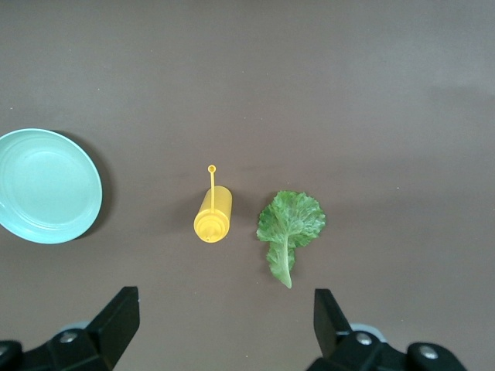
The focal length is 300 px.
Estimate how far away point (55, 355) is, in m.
0.096
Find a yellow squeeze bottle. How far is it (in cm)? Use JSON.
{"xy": [212, 220], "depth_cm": 38.7}
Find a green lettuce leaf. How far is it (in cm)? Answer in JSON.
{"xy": [292, 220], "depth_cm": 53.1}
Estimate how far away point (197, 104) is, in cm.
49.7
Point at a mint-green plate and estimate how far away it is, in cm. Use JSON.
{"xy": [50, 183], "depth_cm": 51.6}
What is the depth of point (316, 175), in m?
0.530
